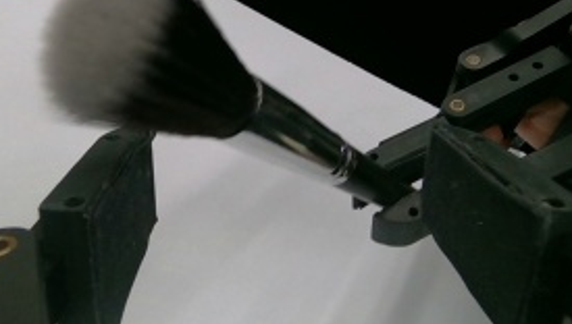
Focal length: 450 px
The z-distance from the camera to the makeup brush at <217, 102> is 0.063 meters.
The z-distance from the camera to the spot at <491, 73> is 0.176 meters.
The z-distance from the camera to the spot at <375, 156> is 0.158 meters.
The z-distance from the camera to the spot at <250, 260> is 0.252 meters.
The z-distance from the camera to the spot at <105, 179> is 0.072 meters.
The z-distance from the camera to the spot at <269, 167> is 0.318 meters.
